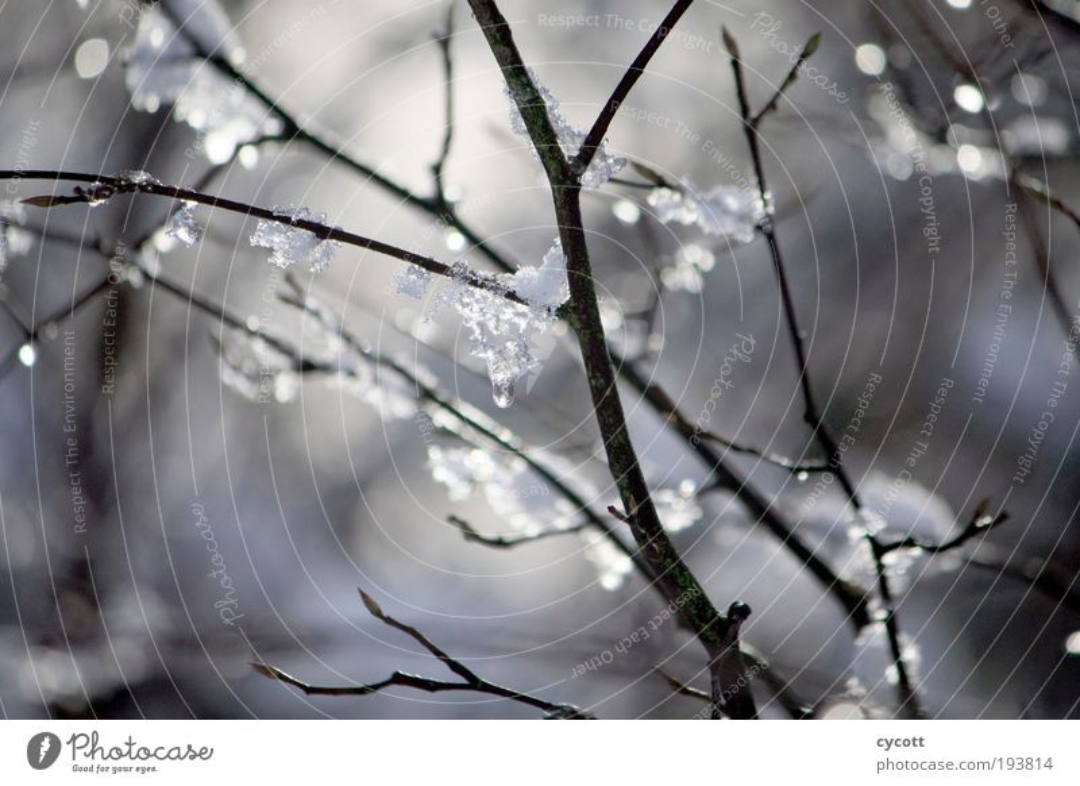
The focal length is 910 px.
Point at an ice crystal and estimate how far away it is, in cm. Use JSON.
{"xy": [508, 318], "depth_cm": 16.7}
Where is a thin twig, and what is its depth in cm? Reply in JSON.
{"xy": [809, 395], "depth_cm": 18.2}
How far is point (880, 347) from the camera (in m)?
0.240
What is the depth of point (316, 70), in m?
0.208
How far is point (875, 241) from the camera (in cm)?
24.3
